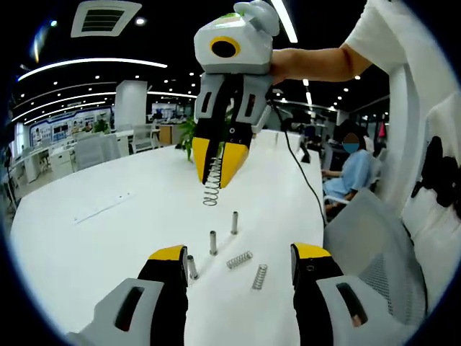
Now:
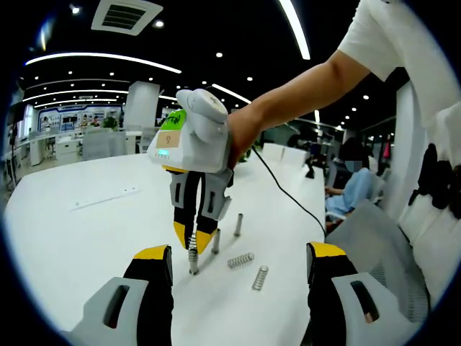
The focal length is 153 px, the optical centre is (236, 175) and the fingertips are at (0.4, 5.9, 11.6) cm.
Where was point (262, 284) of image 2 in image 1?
[262, 283]
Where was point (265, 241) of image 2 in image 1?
[263, 237]
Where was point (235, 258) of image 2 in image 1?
[234, 258]
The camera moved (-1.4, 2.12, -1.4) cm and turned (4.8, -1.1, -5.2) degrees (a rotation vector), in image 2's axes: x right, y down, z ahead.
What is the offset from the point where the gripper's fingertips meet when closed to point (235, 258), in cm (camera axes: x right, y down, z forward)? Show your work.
Match in image 1: (234, 258)
Lens distortion: noticeable, but triangulation still works here
Corrected for the turn = (234, 258) rotated by (-4.8, 1.1, 5.2) degrees = (228, 275)
Disparity in y = 275 - 258 = 17 px
Pixels from centre = 275 - 175 = 100 px
Depth = (focal length * move down - pixels from centre * move ahead) / disparity = (153 * 2.12 - 100 * (-1.4)) / 17 = (324.36 - (-140)) / 17 = 464.36 / 17 = 27.3 cm
Right of the camera: about -0.1 cm
Down from the camera: about 16.7 cm
Offset = (right, down, depth) - fingertips = (-0.1, 16.7, 27.3) - (0.4, 5.9, 11.6) = (-0.5, 10.8, 15.7) cm
Is that point where the fingertips would close? no
